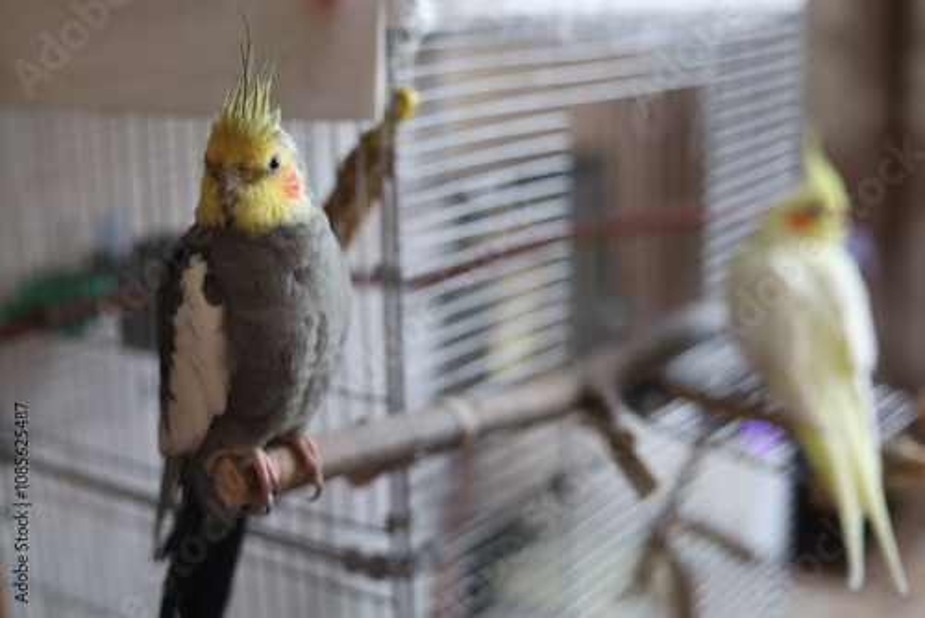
Prompt: 200cm: is the wooden branch stand @ column 487, row 415 farther than that from the camera? Return a boolean.
Response: false

Prompt: From where the camera stands, is the surface at column 720, row 56 or the surface at column 185, row 23 closer? Answer in a sentence.
Response: The surface at column 720, row 56 and the surface at column 185, row 23 differ in depth, and the closer of them is the surface at column 185, row 23.

Prompt: Which is closer to where the photo was taken from, the surface at column 620, row 376 or the surface at column 282, row 296? Answer in a sentence.
Response: Between the surface at column 620, row 376 and the surface at column 282, row 296, the one that comes first in depth is the surface at column 282, row 296.

Prompt: Report the point-to-point distance between the wooden branch stand @ column 487, row 415 and the surface at column 620, row 376. Answer in a sentence.
Response: A straight line from the wooden branch stand @ column 487, row 415 to the surface at column 620, row 376 would be 15.4cm long.

Prompt: I want to know how far the surface at column 282, row 296 is from the surface at column 720, row 56. Answer in a sentence.
Response: The surface at column 282, row 296 and the surface at column 720, row 56 sit about 61.0cm from each other.

